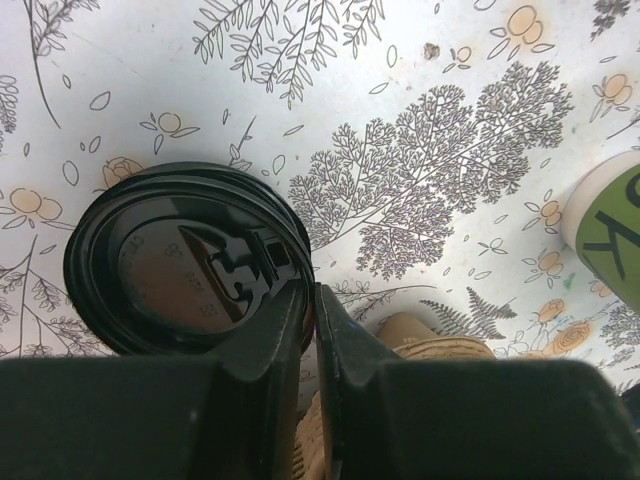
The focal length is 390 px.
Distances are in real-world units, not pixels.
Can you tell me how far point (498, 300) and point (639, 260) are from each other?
0.081 meters

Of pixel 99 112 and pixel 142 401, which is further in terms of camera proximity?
pixel 99 112

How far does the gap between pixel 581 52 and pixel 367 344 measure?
0.160 m

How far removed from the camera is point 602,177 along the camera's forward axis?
188 millimetres

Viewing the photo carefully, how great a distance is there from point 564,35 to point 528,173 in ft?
0.195

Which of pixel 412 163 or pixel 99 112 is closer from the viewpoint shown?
pixel 99 112

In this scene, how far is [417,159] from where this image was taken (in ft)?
0.566

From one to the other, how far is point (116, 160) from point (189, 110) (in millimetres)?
34

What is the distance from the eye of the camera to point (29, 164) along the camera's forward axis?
14.3 centimetres

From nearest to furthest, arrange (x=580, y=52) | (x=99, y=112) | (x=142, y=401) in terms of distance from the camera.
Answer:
(x=142, y=401) → (x=99, y=112) → (x=580, y=52)

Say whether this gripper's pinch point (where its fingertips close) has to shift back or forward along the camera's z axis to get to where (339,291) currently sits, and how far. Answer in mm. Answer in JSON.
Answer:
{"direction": "forward", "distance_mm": 55}

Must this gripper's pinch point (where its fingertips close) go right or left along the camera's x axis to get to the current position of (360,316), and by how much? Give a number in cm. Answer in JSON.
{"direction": "right", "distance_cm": 2.8}

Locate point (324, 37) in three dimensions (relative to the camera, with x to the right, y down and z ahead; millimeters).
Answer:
(4, -74, 139)

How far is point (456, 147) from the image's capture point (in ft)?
0.568

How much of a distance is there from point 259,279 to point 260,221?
2.9 centimetres

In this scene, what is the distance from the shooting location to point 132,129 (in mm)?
144

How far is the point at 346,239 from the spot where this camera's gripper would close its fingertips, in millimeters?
47

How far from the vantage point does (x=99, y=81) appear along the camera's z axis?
13.3 centimetres

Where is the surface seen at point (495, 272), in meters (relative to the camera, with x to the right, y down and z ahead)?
(0.103, 0.016, 0.220)

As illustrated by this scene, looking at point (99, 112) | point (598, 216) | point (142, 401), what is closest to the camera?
point (142, 401)

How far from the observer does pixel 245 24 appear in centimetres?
13.3

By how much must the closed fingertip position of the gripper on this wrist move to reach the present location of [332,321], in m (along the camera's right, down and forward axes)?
(0.007, 0.002, -0.048)

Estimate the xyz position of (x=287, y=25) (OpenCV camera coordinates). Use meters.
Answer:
(-0.009, -0.076, 0.135)

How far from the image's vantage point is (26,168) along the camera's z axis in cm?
14.3

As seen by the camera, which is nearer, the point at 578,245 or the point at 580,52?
the point at 580,52

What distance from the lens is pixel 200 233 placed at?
0.495 ft

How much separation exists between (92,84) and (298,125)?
0.242 ft
